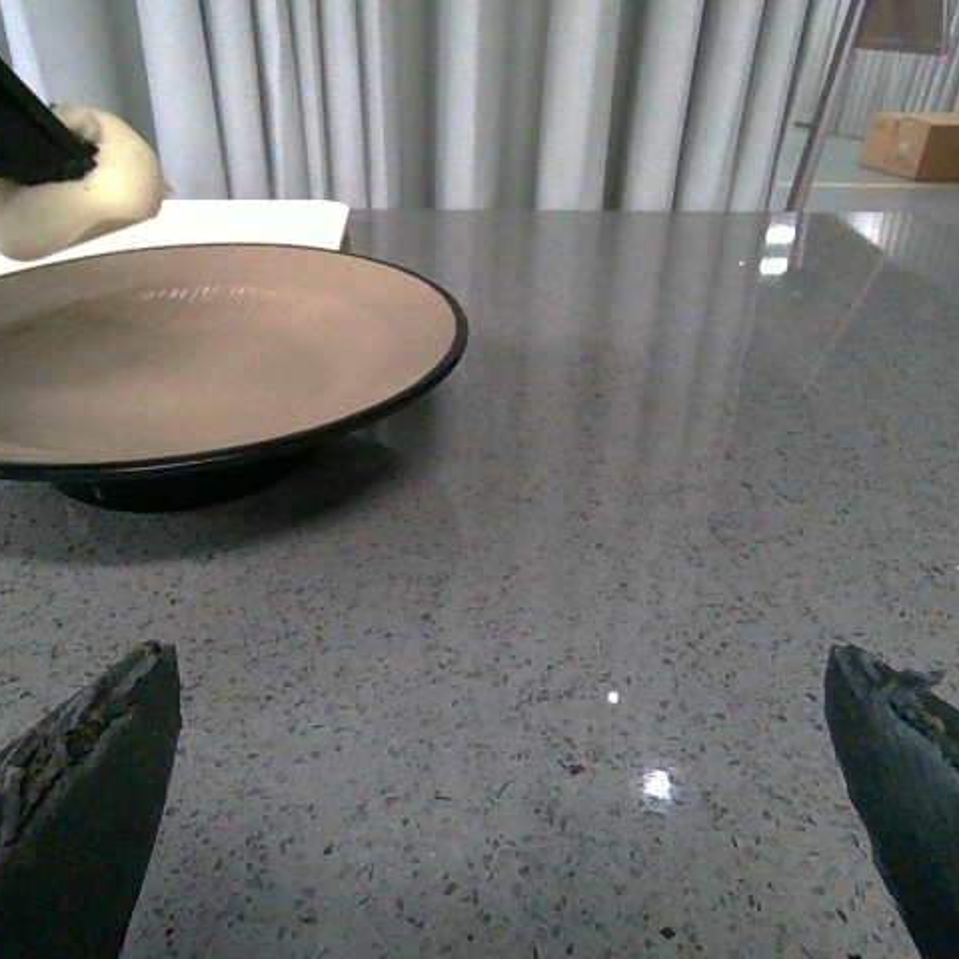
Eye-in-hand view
Question: Which direction along each gripper axis, and how far, to get the fingertips on the white bun at (22,220)?
[A] right: 16.5 cm, up: 0.6 cm and forward: 24.5 cm
[B] left: 16.5 cm, up: 0.6 cm and forward: 24.5 cm
Answer: B

Question: sideways move needed to align with the plate at (96,374)?
[A] left: 14.6 cm
[B] right: 14.6 cm
Answer: A

Question: Is the plate at (96,374) still farther away than 10 cm along the line the tool tip is pointing?
[A] Yes
[B] No
Answer: A

